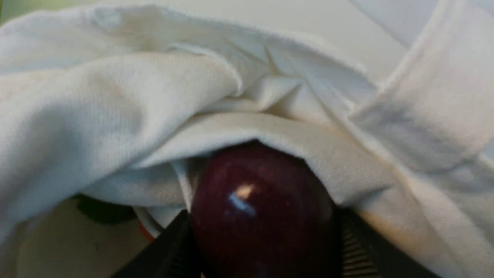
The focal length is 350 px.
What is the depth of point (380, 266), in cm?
7.3
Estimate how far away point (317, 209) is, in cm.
9.2
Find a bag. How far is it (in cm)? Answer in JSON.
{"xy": [116, 107], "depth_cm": 9.7}
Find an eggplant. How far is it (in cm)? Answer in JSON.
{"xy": [262, 209], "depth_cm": 8.8}
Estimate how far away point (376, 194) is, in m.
0.105
